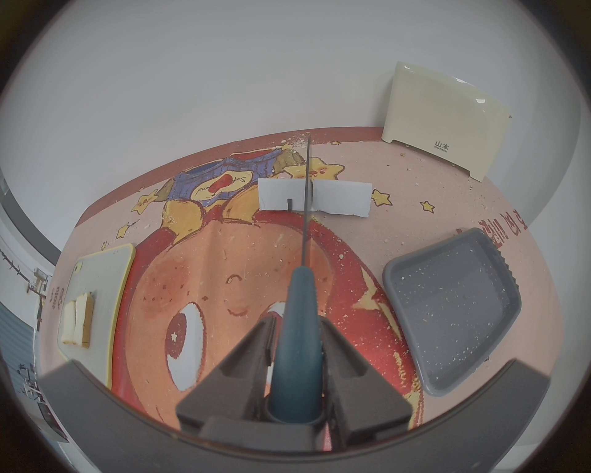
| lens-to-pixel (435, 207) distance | 15.8 centimetres |
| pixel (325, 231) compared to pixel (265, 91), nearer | pixel (325, 231) |
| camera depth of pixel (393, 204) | 16.5 centimetres |
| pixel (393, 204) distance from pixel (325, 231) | 9.1 centimetres |
